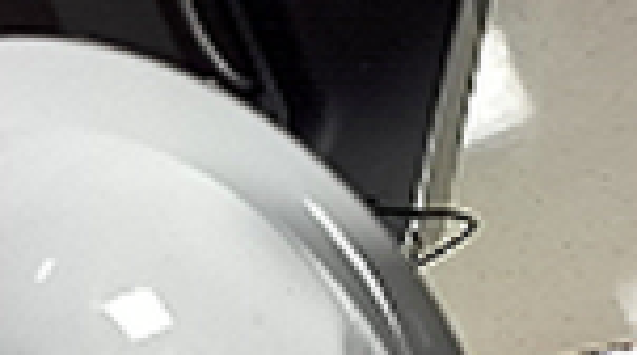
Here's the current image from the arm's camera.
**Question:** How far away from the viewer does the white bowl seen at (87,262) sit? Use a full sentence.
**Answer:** In this image, the depth of the white bowl seen at (87,262) is roughly 14.3 cm.

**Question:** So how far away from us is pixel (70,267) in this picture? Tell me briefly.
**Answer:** Pixel (70,267) sits 14.4 cm from the camera.

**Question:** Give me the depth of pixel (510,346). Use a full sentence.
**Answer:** The distance between the camera and pixel (510,346) comes out to 77.8 cm.

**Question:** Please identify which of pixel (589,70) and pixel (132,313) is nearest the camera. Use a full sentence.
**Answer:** Comparing pixel (589,70) with pixel (132,313), the nearer to the camera is pixel (132,313).

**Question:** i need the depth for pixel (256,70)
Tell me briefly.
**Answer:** In camera coordinates, pixel (256,70) has a depth of 38.2 cm.

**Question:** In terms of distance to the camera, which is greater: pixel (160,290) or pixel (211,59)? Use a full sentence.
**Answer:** Out of pixel (160,290) and pixel (211,59), the one further from the camera is pixel (211,59).

